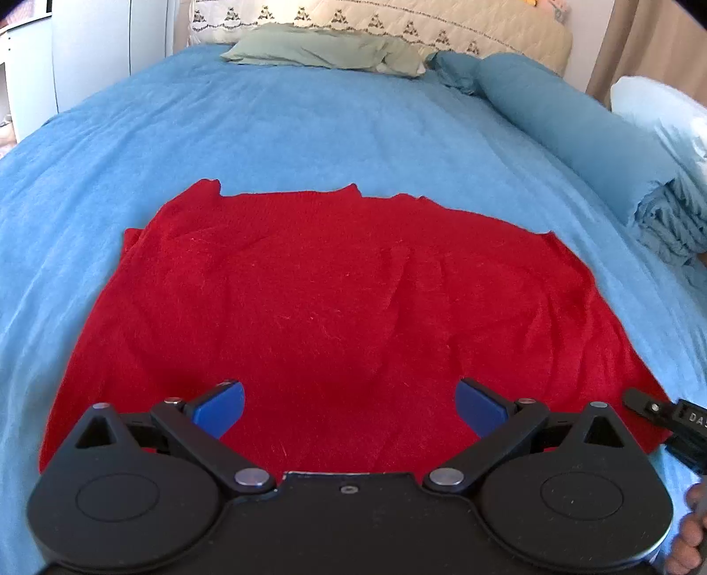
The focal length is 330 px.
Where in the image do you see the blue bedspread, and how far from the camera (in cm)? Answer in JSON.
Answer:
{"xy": [309, 132], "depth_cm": 43.2}

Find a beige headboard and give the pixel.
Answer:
[397,22]

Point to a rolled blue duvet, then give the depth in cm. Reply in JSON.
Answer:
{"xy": [587, 141], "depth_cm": 49.5}

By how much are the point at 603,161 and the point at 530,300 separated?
1.595ft

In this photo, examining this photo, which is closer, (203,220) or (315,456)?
(315,456)

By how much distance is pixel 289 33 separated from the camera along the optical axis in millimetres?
822

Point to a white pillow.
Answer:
(658, 110)

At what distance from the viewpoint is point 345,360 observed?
0.196 metres

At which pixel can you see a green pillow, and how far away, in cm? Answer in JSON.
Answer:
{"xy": [322, 48], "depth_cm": 83.1}

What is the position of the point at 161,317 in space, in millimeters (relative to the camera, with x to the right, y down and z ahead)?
(-124, 5, 189)

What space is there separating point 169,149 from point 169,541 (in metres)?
0.446

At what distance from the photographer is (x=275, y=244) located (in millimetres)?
254

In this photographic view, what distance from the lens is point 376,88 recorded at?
2.336 ft

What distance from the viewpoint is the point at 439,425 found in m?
0.178

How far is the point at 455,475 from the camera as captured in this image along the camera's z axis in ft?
0.199

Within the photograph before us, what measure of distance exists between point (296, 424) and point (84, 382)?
13.6cm

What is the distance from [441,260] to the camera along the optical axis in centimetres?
27.6

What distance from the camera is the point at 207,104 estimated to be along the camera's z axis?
0.476m

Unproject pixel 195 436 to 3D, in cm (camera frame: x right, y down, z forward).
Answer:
(-4.1, 3.3, 7.5)

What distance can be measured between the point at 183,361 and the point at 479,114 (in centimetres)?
89.6

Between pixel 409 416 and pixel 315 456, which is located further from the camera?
pixel 409 416

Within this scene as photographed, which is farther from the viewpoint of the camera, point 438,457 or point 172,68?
point 172,68

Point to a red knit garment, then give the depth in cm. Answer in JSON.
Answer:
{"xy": [335, 301], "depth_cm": 22.5}
